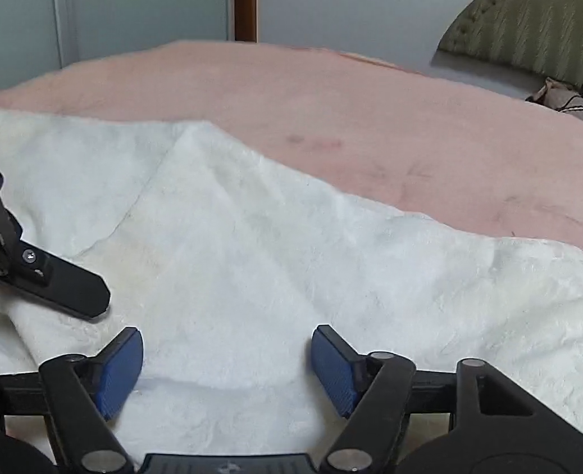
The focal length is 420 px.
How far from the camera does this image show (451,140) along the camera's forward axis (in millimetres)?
441

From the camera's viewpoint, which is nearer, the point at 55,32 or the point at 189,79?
the point at 189,79

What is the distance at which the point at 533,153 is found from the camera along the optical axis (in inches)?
16.85

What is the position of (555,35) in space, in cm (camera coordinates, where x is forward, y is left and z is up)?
(108.0, -91.1, 65.9)

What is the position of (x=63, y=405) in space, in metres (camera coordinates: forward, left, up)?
(0.067, 0.043, -0.033)

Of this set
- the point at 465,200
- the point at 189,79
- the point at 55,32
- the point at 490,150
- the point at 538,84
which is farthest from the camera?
the point at 538,84

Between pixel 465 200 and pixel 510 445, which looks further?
pixel 465 200

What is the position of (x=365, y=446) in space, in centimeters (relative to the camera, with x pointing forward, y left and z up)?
(6.4, -1.3, -3.5)

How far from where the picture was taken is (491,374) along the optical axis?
8.6cm

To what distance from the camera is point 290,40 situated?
1.539 m

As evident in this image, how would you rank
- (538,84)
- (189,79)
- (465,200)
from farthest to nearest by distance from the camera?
(538,84)
(189,79)
(465,200)

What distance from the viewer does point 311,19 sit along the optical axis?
1.464 m

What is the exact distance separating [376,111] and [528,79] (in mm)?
1109

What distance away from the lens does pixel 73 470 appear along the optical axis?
51 millimetres

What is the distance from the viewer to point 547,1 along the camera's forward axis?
1.042 meters

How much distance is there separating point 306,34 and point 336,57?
0.953m

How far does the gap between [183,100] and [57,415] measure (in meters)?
0.445

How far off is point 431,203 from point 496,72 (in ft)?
4.100

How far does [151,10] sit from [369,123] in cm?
101.2

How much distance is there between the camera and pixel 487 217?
31.5cm

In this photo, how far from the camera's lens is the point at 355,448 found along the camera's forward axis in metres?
0.063

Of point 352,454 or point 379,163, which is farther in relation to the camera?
point 379,163

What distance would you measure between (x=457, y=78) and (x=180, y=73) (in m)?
1.156
